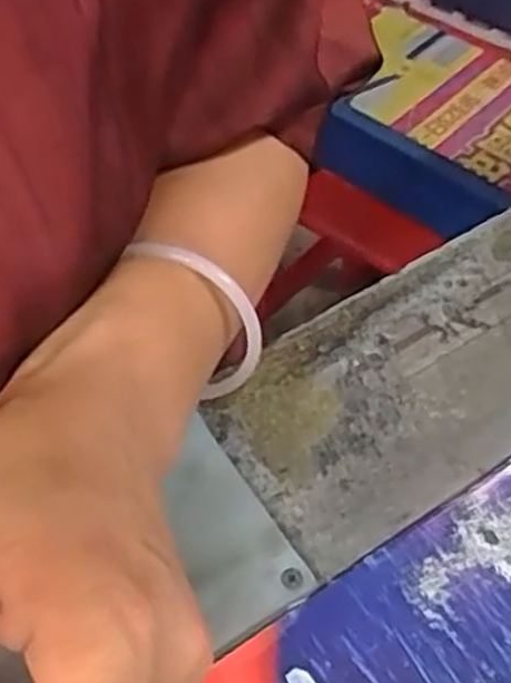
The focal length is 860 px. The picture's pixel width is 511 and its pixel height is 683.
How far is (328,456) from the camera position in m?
0.34

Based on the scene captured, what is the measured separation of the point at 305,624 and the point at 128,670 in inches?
5.45

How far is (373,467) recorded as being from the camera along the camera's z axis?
33.2 cm

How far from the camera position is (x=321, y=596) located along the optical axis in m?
0.30

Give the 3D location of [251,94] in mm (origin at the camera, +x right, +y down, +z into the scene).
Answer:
(-1, -85, 303)

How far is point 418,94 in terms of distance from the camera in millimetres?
750

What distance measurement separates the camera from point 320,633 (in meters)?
0.29

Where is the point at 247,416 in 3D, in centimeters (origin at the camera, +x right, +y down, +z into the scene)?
(-0.3, 3.1, 34.7)

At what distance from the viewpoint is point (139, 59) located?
0.823 feet

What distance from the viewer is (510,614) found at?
29.3cm

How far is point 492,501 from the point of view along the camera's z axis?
320 mm

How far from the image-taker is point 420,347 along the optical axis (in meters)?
0.37

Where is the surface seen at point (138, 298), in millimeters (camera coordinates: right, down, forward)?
(-35, -13, 261)

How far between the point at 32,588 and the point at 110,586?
1.5 cm
